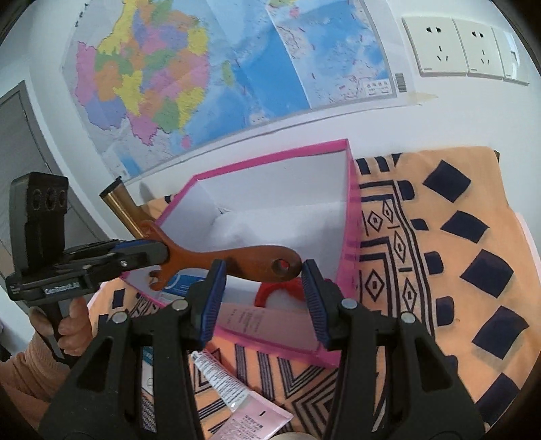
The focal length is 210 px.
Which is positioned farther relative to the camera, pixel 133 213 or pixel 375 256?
pixel 133 213

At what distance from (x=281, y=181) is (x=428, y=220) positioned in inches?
9.11

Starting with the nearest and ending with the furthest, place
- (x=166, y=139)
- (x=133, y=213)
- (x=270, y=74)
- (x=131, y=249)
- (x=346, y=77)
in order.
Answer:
(x=131, y=249) → (x=346, y=77) → (x=270, y=74) → (x=166, y=139) → (x=133, y=213)

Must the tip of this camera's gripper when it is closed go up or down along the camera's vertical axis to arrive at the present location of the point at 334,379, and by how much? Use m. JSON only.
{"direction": "down", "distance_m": 0.121}

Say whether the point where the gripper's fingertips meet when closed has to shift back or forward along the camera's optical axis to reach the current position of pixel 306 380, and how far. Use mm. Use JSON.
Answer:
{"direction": "forward", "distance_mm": 23}

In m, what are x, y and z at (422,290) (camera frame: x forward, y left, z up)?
(0.162, -0.170, -0.083)

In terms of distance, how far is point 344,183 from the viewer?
286 mm

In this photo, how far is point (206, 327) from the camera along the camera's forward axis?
71 mm

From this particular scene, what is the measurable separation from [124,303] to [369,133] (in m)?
0.569

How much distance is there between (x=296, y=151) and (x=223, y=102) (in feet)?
0.535

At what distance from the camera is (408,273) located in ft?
0.612

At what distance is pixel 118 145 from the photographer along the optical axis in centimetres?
52.8

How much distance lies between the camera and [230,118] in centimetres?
34.2

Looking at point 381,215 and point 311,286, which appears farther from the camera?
point 381,215

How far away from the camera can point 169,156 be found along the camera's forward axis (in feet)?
1.544

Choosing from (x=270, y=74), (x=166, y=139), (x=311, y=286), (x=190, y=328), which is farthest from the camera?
(x=166, y=139)

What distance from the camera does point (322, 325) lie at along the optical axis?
0.074 m

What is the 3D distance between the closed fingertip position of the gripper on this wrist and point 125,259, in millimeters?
109

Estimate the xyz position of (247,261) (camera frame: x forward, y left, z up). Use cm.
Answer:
(12.7, 0.9, -3.0)

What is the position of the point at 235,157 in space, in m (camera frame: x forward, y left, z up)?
(0.401, 0.054, 0.108)

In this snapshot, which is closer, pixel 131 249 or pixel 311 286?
pixel 311 286

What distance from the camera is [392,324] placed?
62 mm

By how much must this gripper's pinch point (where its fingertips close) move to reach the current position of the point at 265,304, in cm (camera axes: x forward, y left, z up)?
(10.8, -0.2, -7.5)

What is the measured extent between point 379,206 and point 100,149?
2.894 feet

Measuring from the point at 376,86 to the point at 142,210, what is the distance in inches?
27.38

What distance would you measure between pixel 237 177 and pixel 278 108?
0.135 metres

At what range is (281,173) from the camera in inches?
12.39
